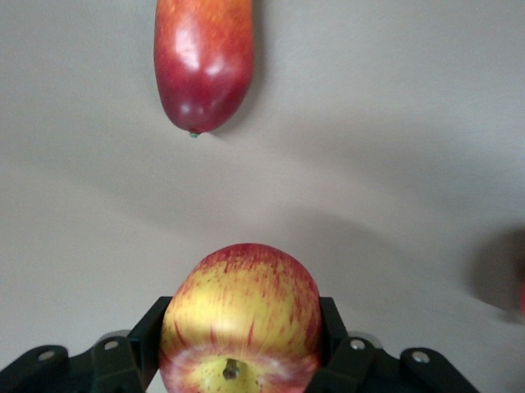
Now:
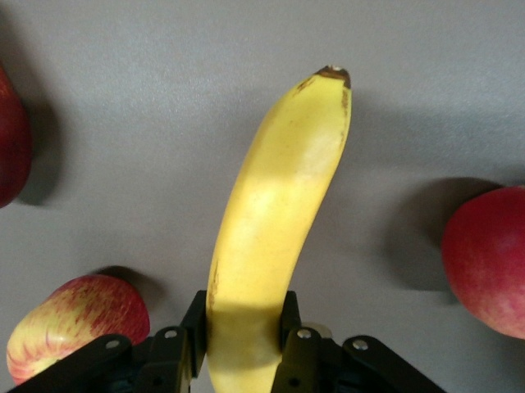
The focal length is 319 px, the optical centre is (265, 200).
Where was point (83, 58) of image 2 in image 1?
[312, 28]
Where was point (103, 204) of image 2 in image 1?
[271, 147]
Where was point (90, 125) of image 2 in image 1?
[292, 83]
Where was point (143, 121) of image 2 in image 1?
[336, 95]
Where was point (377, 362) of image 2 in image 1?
on the gripper
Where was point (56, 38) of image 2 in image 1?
[298, 4]
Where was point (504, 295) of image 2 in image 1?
out of view
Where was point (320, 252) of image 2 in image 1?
[424, 246]
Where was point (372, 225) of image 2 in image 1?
[476, 241]
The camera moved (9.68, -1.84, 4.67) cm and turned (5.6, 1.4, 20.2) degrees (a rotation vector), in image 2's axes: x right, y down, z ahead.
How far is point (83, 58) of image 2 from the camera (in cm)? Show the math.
Same point in image 1: (312, 28)
Lens distortion: small
With the camera's turn undone = (312, 28) rotated by (-5.6, -1.4, -20.2) degrees = (248, 62)
Parallax in x = 248 - 83 = 165 px
Pixels from centre = 248 - 265 = -17 px
Depth = (focal length × move right - pixels from centre × move ahead) / parallax = (319 × 9.68 - (-17) × 4.67) / 165 = (3087.92 - (-79.39)) / 165 = 3167.31 / 165 = 19.2 cm
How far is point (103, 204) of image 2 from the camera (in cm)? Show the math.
Same point in image 1: (271, 147)
Lens distortion: small
With the camera's turn undone = (271, 147) rotated by (-5.6, -1.4, -20.2) degrees = (250, 181)
Parallax in x = 250 - 103 = 147 px
Pixels from centre = 250 - 265 = -15 px
Depth = (focal length × move right - pixels from centre × move ahead) / parallax = (319 × 9.68 - (-15) × 4.67) / 147 = (3087.92 - (-70.05)) / 147 = 3157.97 / 147 = 21.5 cm
